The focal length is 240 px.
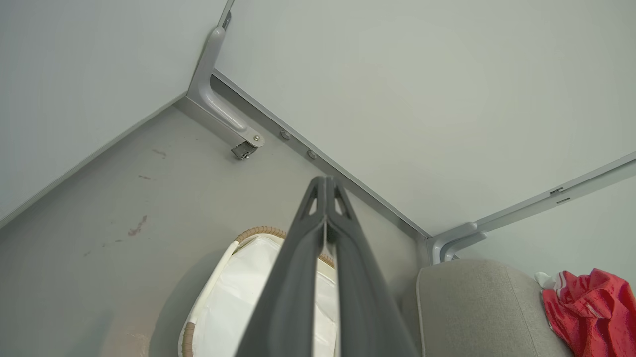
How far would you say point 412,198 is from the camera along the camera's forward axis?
0.814m

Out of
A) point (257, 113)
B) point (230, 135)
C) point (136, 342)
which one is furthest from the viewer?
point (257, 113)

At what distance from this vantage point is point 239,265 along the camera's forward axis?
42.5cm

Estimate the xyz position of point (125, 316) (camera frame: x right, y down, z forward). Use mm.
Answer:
(-304, 230, 358)

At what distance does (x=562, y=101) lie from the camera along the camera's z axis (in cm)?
52.6

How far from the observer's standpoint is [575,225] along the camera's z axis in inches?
29.38

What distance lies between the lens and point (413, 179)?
0.760m

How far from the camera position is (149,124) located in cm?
54.5

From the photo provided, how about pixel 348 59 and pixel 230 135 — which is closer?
pixel 348 59

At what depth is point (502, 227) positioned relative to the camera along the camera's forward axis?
821 millimetres

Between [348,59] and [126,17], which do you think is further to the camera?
[348,59]

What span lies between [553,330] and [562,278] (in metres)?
0.135

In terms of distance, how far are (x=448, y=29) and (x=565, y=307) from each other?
0.613 m

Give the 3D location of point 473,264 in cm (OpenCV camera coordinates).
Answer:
(37.8, 23.4, 58.3)

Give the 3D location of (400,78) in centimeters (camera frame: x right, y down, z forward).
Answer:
(19.3, -21.8, 57.0)

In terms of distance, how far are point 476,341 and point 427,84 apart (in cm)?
56.2

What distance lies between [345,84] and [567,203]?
30.22 inches

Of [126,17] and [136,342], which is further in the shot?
[136,342]

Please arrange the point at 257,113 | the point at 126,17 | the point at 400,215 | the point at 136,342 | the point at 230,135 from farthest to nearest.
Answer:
the point at 400,215
the point at 257,113
the point at 230,135
the point at 136,342
the point at 126,17

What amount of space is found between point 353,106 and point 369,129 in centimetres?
8.3

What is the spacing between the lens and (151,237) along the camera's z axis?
0.437 metres

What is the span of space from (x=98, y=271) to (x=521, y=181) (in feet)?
3.304

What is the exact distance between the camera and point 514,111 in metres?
0.564
